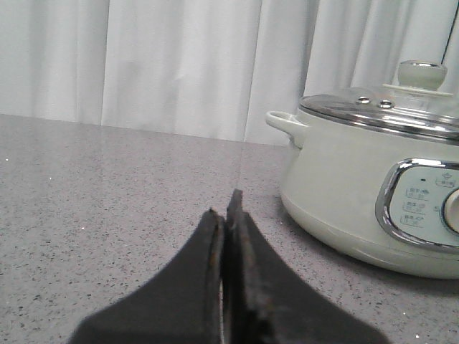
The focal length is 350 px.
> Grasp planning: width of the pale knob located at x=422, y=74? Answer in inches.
Just about 1.1 in.
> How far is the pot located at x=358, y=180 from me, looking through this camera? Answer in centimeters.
The pot located at x=358, y=180 sits about 30.7 cm away.
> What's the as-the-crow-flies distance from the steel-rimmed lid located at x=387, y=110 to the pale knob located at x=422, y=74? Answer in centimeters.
I'd say 8.8 cm.
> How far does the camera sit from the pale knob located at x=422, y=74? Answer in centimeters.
It's about 35.9 cm away.
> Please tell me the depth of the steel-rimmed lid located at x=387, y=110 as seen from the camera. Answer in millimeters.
Maybe 308 mm.
